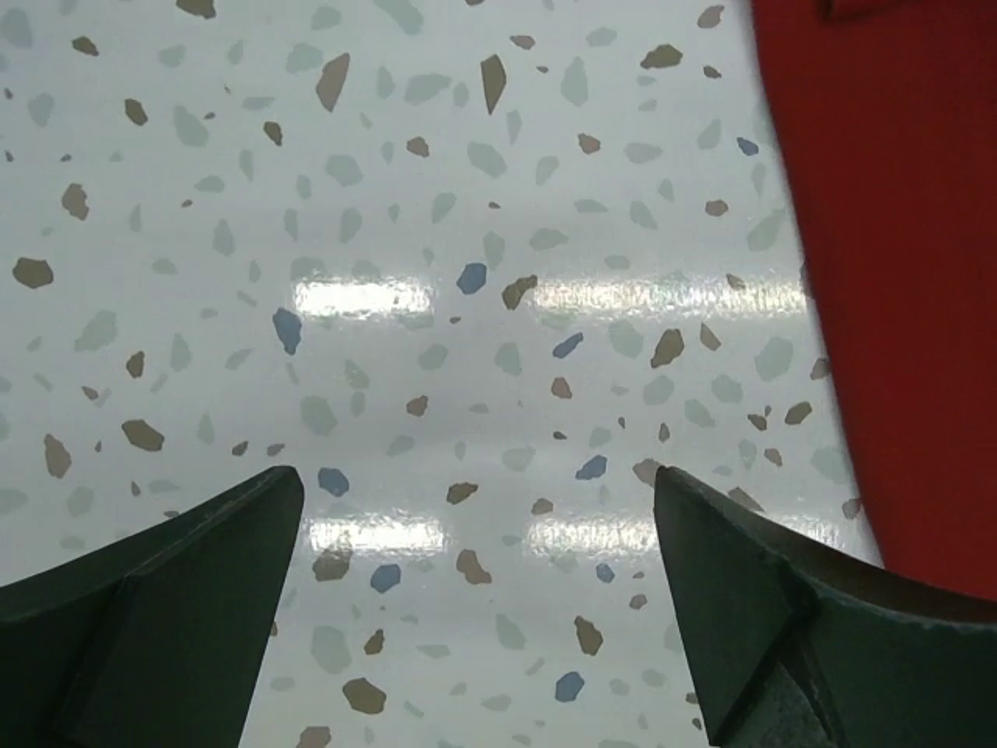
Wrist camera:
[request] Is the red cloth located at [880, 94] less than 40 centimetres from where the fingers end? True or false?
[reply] true
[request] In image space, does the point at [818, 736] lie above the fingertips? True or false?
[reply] false
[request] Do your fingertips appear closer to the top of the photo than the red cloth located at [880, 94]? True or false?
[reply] false
